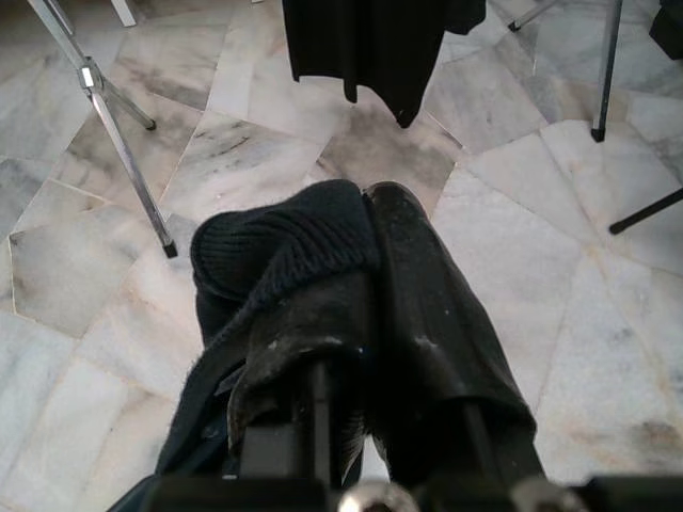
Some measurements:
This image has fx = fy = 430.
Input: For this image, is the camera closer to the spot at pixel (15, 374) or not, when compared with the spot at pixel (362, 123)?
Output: Yes
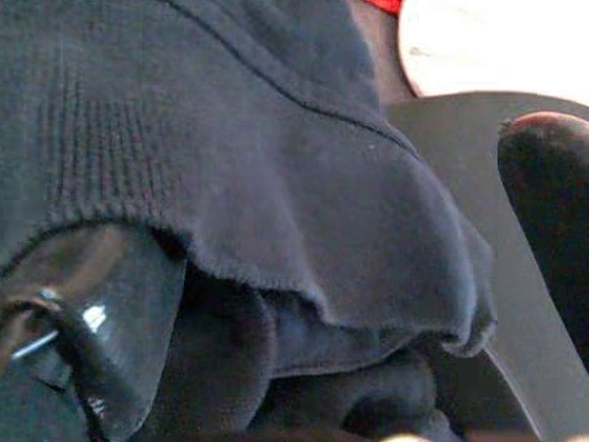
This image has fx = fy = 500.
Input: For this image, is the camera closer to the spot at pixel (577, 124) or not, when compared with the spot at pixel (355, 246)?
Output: Yes
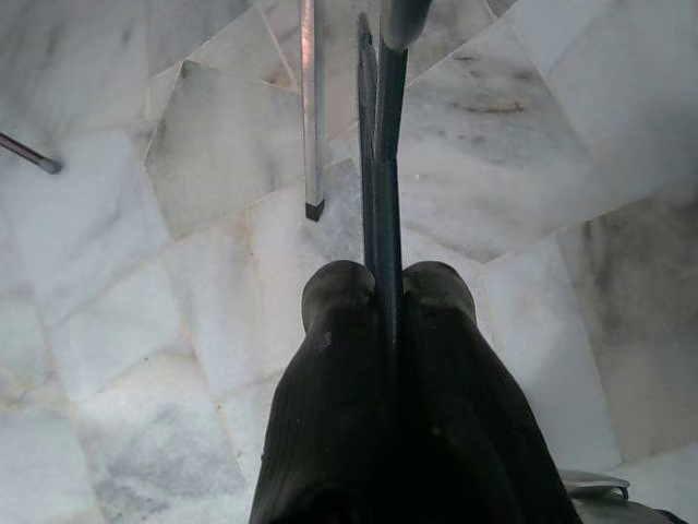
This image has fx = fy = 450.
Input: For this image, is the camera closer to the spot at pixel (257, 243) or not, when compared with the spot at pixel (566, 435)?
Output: No
